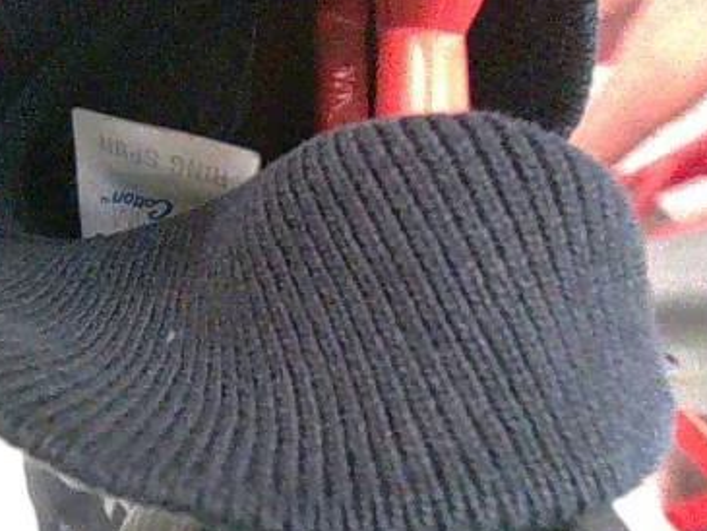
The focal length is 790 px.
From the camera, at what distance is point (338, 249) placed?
5.9 cm

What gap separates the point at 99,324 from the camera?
0.067 meters

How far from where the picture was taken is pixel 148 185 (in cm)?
11.0

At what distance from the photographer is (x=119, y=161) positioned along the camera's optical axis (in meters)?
0.107

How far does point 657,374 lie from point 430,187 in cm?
2.3

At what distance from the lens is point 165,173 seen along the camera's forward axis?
109mm

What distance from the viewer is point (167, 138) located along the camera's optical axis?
10.5 centimetres

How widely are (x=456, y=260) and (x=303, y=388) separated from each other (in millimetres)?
14

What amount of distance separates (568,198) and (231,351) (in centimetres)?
2.8

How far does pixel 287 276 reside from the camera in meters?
0.061

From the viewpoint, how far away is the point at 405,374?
5.6 centimetres

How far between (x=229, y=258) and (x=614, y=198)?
31mm

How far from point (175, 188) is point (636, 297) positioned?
0.224 feet

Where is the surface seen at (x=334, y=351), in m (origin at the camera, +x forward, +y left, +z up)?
(0.057, 0.001, -0.006)

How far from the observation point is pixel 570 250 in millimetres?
60

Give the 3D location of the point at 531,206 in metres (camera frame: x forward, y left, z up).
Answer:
(0.060, -0.013, 0.004)

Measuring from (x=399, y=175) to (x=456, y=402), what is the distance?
17 millimetres

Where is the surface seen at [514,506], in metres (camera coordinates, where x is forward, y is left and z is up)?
(0.052, -0.011, -0.016)
